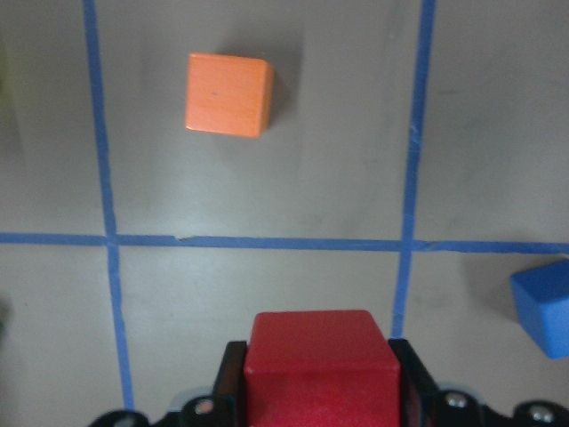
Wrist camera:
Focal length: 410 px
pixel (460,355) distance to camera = 359 millimetres
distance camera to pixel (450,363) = 362 millimetres
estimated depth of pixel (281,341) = 150 millimetres
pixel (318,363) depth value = 134 millimetres
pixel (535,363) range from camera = 357 millimetres
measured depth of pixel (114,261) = 355 millimetres
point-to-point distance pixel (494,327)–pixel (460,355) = 37 millimetres
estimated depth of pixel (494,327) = 350 millimetres
